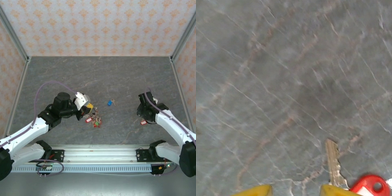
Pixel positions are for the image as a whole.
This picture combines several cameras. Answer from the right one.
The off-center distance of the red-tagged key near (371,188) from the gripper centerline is 5cm right.
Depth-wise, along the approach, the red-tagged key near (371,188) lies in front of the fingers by 4cm.
